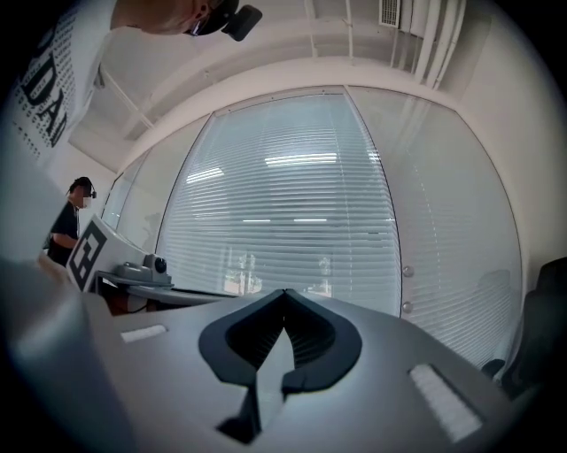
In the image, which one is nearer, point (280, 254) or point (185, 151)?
point (280, 254)

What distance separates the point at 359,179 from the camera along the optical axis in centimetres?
48.1

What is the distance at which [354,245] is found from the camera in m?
0.417

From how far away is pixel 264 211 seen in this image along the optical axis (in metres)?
0.529

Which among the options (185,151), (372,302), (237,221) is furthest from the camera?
(185,151)

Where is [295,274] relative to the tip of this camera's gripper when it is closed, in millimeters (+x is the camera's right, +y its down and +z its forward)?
(45, 119, 328)

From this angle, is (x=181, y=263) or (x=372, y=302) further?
(x=181, y=263)

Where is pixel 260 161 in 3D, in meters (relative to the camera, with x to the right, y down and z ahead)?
(-0.119, -0.306, 0.613)

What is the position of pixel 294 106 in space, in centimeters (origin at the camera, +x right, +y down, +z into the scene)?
(6.7, -77.1, 70.8)

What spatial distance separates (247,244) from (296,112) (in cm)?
81.7

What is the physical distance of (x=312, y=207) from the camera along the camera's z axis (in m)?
0.489

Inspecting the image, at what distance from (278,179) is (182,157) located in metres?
0.880

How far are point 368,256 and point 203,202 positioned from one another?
76.6 cm

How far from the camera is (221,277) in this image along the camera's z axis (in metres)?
0.490

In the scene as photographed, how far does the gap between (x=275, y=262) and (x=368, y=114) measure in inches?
36.66

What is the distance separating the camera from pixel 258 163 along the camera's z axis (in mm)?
612

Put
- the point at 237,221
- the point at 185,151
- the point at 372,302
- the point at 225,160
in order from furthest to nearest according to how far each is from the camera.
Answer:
the point at 185,151
the point at 225,160
the point at 237,221
the point at 372,302

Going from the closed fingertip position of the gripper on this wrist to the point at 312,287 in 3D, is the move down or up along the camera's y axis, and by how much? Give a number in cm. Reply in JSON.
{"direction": "down", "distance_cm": 15.5}

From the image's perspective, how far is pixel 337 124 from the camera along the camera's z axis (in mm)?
589

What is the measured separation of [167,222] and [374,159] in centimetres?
114.7

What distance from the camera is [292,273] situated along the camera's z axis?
17.21 inches

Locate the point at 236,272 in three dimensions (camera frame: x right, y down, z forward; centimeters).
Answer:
(-18.6, 19.0, 48.1)

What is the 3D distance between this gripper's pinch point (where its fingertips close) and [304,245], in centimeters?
35.8

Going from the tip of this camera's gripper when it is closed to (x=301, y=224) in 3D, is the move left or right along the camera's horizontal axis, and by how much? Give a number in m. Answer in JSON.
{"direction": "right", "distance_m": 0.070}

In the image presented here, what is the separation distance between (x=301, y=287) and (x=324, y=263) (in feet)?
0.362

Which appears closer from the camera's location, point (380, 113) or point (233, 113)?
point (380, 113)

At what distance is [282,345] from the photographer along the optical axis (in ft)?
1.156
